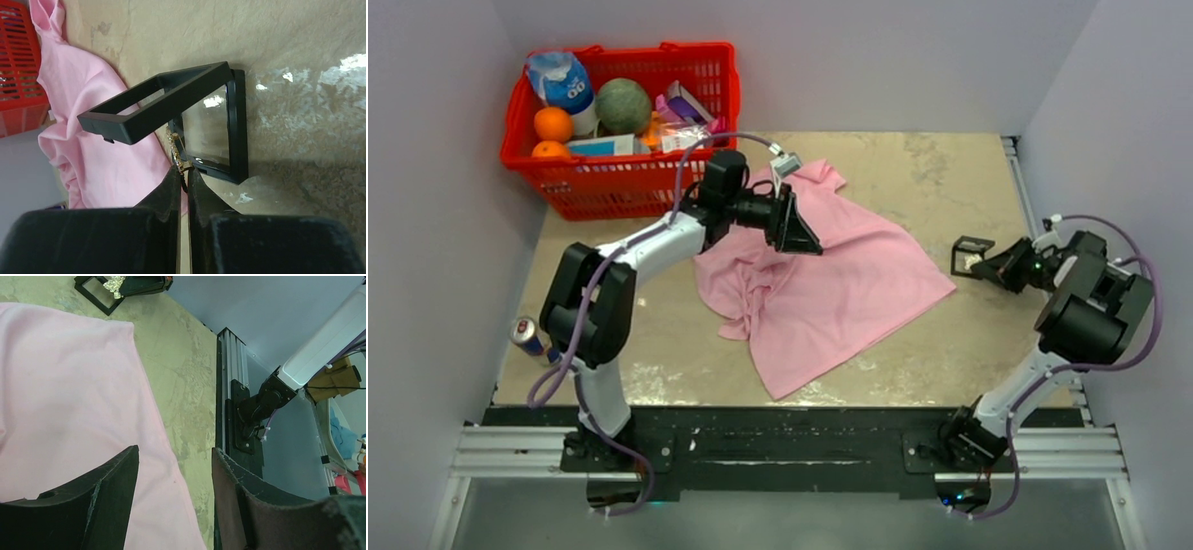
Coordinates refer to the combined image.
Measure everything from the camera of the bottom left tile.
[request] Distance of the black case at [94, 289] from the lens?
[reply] About 40.1 centimeters.
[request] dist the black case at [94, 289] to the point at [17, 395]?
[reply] About 25.3 centimeters.
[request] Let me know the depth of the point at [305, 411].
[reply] About 89.1 centimeters.
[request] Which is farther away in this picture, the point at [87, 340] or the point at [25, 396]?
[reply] The point at [87, 340].
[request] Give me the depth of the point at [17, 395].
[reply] About 25.9 centimeters.
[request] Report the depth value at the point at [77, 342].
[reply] About 33.6 centimeters.
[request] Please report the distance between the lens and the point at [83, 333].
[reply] About 34.9 centimeters.
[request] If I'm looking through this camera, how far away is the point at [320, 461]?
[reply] About 80.2 centimeters.
